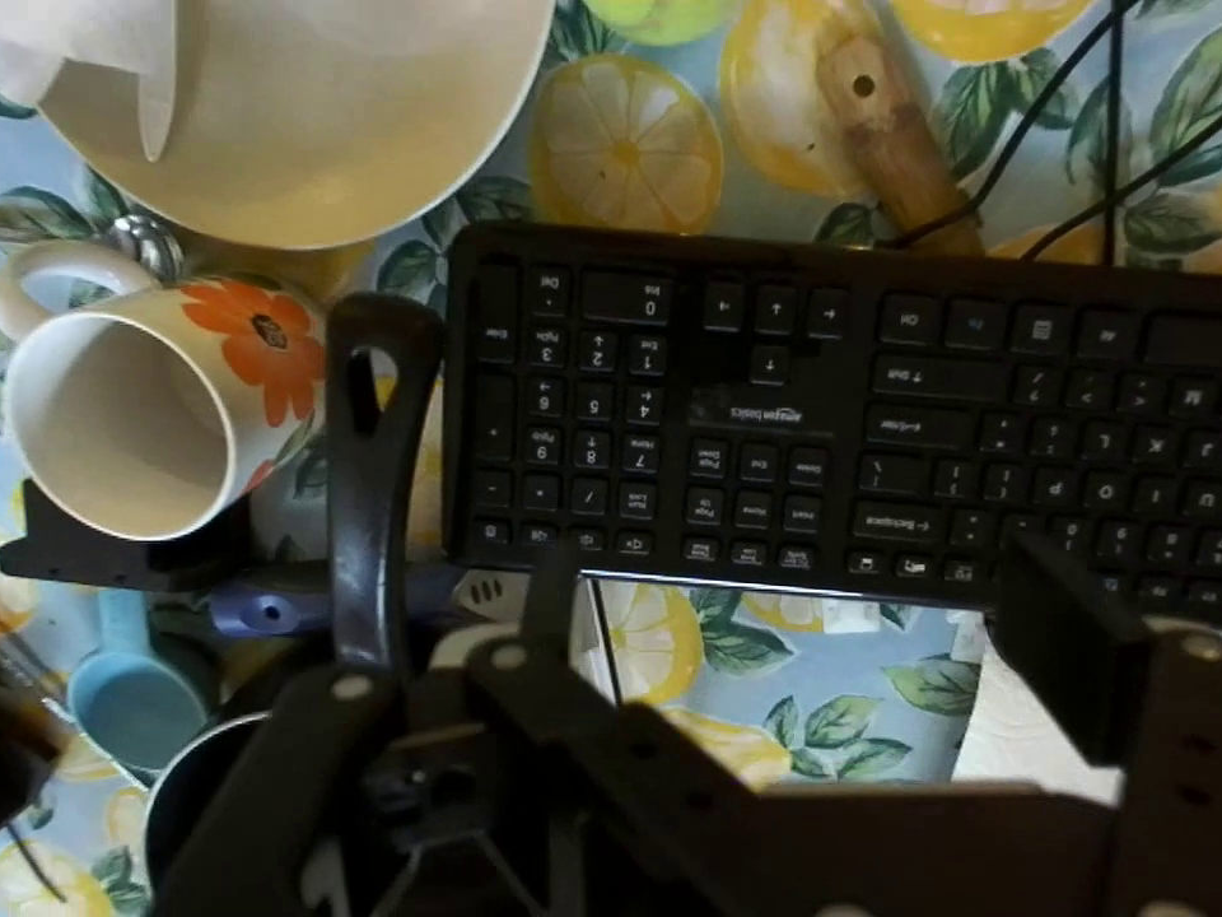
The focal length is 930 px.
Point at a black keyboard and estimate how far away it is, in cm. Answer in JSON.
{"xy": [924, 419], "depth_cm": 35.1}
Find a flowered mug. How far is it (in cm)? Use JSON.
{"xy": [148, 383], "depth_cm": 36.8}
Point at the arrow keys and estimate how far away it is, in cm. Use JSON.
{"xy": [773, 317], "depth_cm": 34.4}
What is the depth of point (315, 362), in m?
0.371
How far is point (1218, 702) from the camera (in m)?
0.103
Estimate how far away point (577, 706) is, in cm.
10.7
